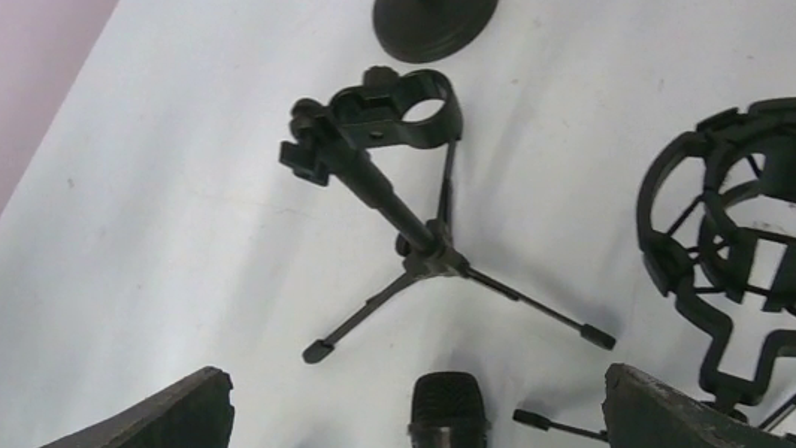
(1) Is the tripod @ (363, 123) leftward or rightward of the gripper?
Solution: To grasp the tripod @ (363, 123), the jaws have to slide left.
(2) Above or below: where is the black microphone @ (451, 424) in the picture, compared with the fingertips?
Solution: The black microphone @ (451, 424) appears below the fingertips in the picture.
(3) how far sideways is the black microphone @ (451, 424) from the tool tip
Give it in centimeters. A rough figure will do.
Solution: With respect to the gripper tips, the lateral displacement of the black microphone @ (451, 424) is 2 centimeters right.
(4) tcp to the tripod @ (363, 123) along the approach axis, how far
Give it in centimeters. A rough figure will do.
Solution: Moving straight along its axis, the tool tip reaches the level of the tripod @ (363, 123) after 15 centimeters.
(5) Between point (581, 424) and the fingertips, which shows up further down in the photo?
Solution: In the photo, point (581, 424) appears further down.
